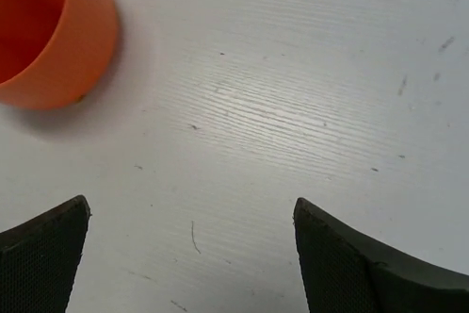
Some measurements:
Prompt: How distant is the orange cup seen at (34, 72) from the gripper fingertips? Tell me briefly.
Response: approx 7.0 inches

